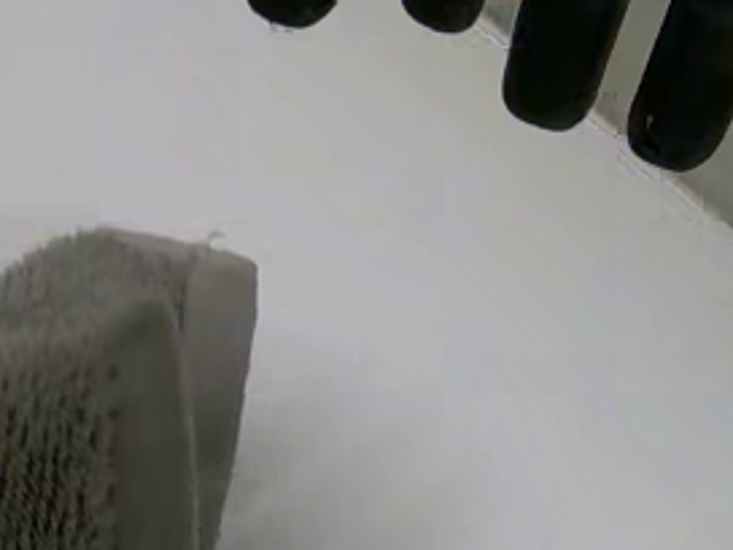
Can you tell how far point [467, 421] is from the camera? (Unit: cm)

roughly 47.3 cm

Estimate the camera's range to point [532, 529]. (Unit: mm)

roughly 451 mm

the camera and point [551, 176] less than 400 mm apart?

no

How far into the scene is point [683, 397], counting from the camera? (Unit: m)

roughly 0.560 m

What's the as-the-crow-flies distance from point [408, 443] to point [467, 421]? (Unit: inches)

roughly 1.5 in

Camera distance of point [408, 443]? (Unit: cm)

roughly 44.8 cm

